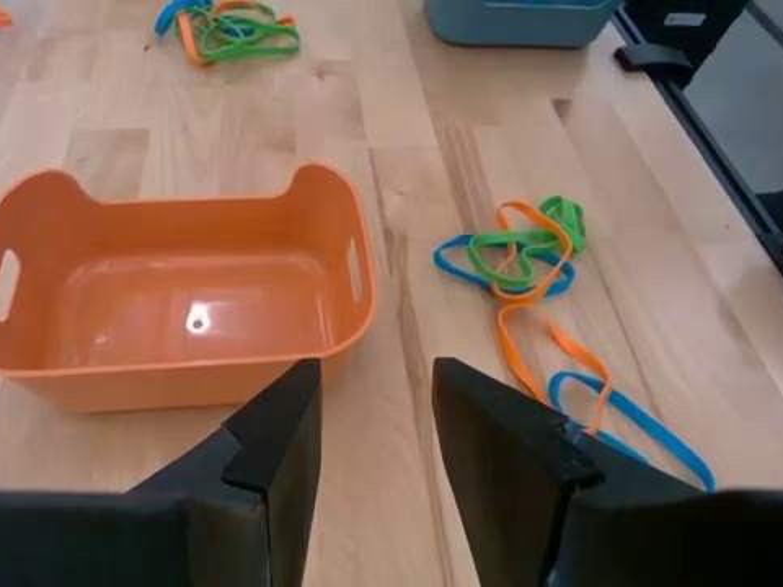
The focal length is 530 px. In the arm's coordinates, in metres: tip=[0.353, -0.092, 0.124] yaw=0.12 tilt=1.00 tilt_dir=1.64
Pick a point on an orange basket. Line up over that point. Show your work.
Orange basket: at (170, 302)
Going straight down, the gripper lands at: (327, 539)
Offset right in the picture ≈ -0.080 m
Offset up in the picture ≈ 0.107 m
Picture right, in the arm's axes = (cos(yaw), sin(yaw)) = (cos(0.12), sin(0.12)) = (0.993, 0.120)
Picture up, in the arm's axes = (-sin(yaw), cos(yaw)) = (-0.120, 0.993)
Move = offset right · picture right + offset up · picture up = -0.080 · (0.993, 0.120) + 0.107 · (-0.120, 0.993) = (-0.092, 0.097) m
New position = tip + move = (0.353, -0.092) + (-0.092, 0.097) = (0.261, 0.005) m
Distance to move = √((-0.092)² + 0.097²) = 0.134 m
Lined up before moving (within 0.02 m)? 0.134 ≥ 0.02, so no
